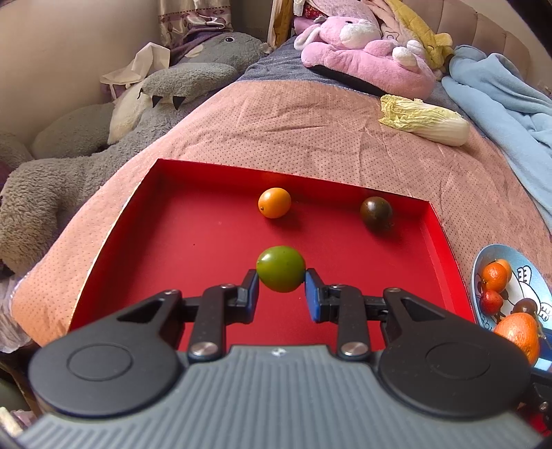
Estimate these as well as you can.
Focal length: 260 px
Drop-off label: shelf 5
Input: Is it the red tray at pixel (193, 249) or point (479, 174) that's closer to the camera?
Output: The red tray at pixel (193, 249), by the look of it.
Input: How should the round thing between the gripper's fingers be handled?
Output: Hold it gently so it doesn't get squashed or slip out.
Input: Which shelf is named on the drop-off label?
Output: Shelf 5
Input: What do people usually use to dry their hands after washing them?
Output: A towel
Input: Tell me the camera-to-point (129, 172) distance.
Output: About 305 mm.
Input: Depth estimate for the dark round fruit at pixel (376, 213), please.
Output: The depth is 258 mm.
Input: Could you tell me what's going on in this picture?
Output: A black gripper holds a round green fruit above a red tray on a bed, with other small fruits, a plate, blankets and plush toys around it.
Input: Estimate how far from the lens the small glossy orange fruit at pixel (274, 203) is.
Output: The small glossy orange fruit at pixel (274, 203) sits about 250 mm away.
